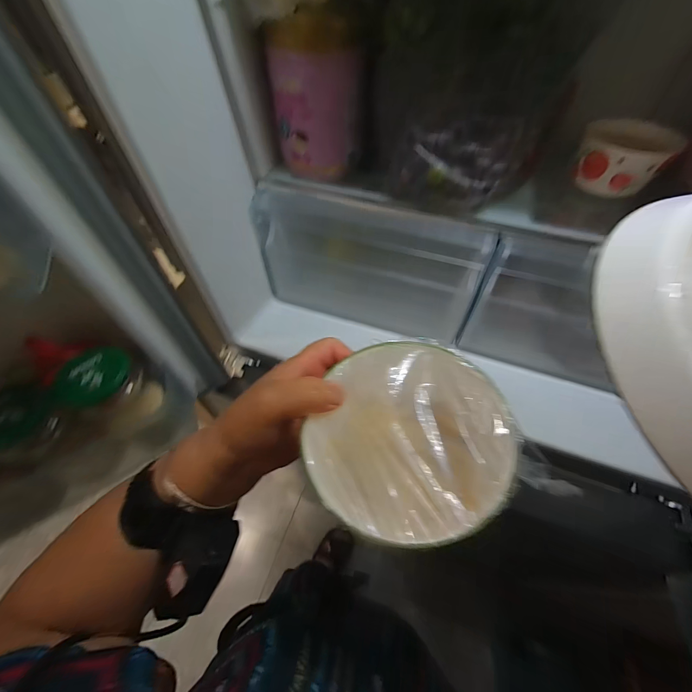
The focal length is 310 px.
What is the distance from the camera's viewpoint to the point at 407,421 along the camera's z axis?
0.184 metres

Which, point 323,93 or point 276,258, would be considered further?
point 276,258

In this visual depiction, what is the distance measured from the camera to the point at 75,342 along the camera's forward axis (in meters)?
0.345

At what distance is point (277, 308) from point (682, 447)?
54.9 cm

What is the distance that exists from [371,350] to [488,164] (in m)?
0.308

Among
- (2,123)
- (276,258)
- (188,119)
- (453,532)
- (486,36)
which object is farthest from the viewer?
(276,258)

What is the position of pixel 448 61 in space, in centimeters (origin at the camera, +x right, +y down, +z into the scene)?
(10.8, -29.9, 32.6)

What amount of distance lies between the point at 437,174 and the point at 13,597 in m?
0.532

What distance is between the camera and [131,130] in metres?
0.304

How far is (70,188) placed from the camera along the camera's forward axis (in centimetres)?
25.9

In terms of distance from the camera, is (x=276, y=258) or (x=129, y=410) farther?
(x=276, y=258)

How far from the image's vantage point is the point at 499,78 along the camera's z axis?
32.7 centimetres

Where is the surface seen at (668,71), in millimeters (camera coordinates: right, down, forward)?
(469, -398, 451)

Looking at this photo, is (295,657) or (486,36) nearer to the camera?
(295,657)

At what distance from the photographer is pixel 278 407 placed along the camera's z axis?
182mm

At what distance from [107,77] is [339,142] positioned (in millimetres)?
267

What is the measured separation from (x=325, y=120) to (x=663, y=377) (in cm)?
45.5

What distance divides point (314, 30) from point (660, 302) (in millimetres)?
442

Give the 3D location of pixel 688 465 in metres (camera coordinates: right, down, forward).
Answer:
(0.132, 0.046, 0.119)

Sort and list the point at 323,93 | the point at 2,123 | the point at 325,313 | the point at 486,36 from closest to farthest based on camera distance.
the point at 2,123
the point at 486,36
the point at 323,93
the point at 325,313

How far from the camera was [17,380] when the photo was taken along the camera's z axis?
0.316m

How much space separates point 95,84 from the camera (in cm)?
27.1

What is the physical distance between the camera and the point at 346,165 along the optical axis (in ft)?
1.526
